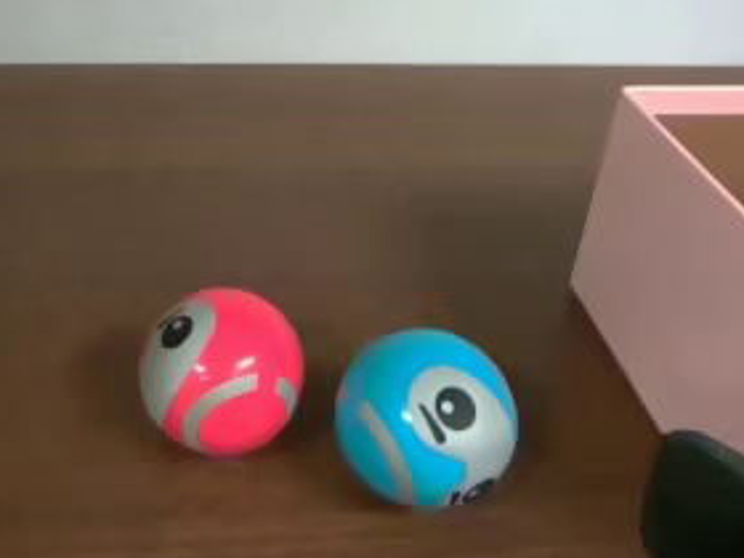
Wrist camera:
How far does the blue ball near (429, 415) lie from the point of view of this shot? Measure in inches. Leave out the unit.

10.5

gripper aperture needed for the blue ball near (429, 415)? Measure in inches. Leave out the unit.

2.2

